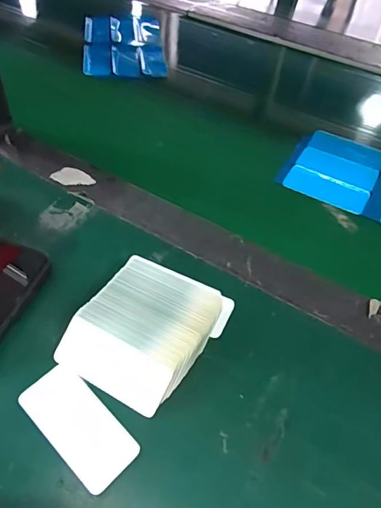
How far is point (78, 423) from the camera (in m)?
0.261
